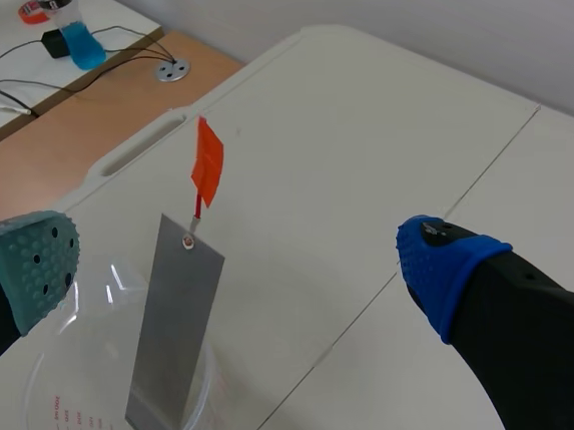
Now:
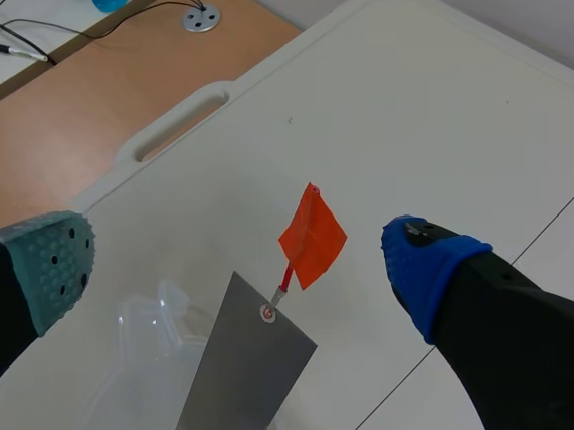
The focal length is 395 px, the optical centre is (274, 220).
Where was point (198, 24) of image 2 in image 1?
[169, 75]
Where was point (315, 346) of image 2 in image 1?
[223, 258]
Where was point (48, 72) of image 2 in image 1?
[31, 124]
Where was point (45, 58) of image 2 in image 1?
[28, 111]
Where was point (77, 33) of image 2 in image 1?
[59, 89]
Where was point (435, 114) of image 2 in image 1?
[362, 119]
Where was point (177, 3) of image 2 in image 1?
[150, 57]
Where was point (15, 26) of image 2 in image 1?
[2, 86]
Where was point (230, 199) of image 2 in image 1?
[186, 200]
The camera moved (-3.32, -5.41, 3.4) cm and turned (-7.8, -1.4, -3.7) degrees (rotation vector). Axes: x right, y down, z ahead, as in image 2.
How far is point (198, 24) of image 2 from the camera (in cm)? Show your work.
In image 1: (169, 75)
Lens distortion: small
Corrected for the turn = (169, 75) rotated by (7.8, 1.4, 3.7) degrees = (185, 5)
Shift in y = 5 − 24 = -19 px
Pixels from centre = 5 − 220 = -215 px
Depth = (focal length × move down − pixels from centre × move ahead) / shift = (395 × (-5.41) − (-215) × 3.4) / (-19) = (-2136.95 − (-731)) / (-19) = -1405.95 / (-19) = 74.0 cm
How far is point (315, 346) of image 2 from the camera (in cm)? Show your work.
In image 1: (223, 258)
Lens distortion: small
Corrected for the turn = (223, 258) rotated by (7.8, 1.4, 3.7) degrees = (232, 201)
Shift in y = 201 − 346 = -145 px
Pixels from centre = 201 − 220 = -19 px
Depth = (focal length × move down − pixels from centre × move ahead) / shift = (395 × (-5.41) − (-19) × 3.4) / (-145) = (-2136.95 − (-64.6)) / (-145) = -2072.35 / (-145) = 14.3 cm
